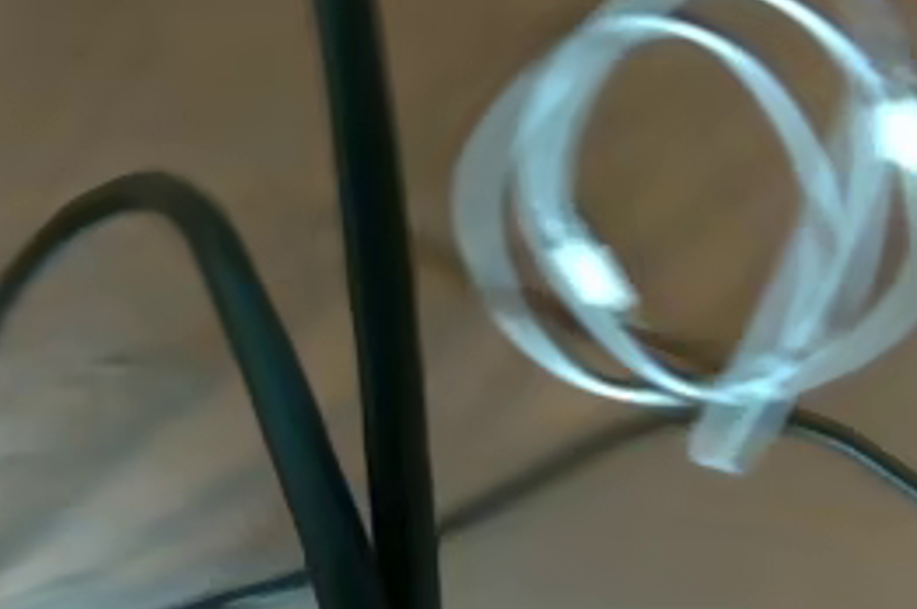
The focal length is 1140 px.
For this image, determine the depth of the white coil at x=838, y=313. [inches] 11.6 inches, roughly.
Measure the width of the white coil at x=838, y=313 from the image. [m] Around 0.121 metres across.
